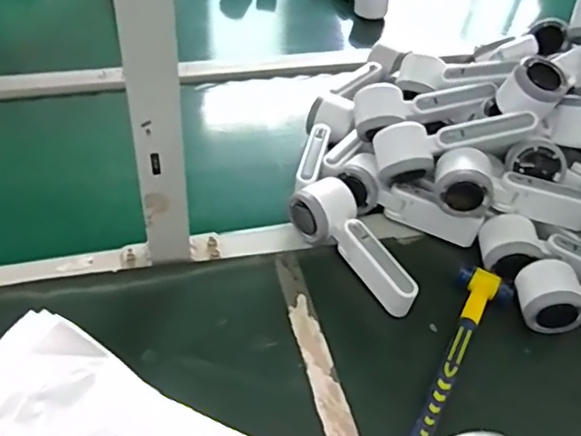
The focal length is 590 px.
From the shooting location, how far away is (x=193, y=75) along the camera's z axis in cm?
84.7

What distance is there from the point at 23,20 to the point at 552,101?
95.8 cm

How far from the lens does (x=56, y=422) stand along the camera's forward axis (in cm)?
42.9

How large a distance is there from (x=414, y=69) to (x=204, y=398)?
479 millimetres

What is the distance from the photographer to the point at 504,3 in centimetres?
140.0

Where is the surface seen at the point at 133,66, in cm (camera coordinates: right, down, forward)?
(-11.3, -10.9, 42.9)

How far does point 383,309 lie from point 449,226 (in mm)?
126

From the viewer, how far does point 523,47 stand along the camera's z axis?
69.1 centimetres

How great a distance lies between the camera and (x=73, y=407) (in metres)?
0.439

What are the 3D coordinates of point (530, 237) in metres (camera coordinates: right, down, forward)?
(0.253, 0.020, 0.627)

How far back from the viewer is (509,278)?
0.606 m

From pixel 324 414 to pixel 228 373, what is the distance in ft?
0.305

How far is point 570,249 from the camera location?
0.616 m

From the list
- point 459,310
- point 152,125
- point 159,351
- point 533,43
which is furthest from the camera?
point 533,43

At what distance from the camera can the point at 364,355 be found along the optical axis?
1.849ft

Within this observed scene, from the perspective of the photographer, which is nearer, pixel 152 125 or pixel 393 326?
pixel 152 125

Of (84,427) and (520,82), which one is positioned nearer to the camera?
(84,427)

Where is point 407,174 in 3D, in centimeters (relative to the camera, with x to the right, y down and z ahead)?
(12.7, -4.7, 64.6)

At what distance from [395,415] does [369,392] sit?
30 mm

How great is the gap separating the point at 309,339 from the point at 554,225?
0.290 m

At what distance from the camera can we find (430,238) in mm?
671

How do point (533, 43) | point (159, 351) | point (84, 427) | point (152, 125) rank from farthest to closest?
point (533, 43) → point (159, 351) → point (152, 125) → point (84, 427)
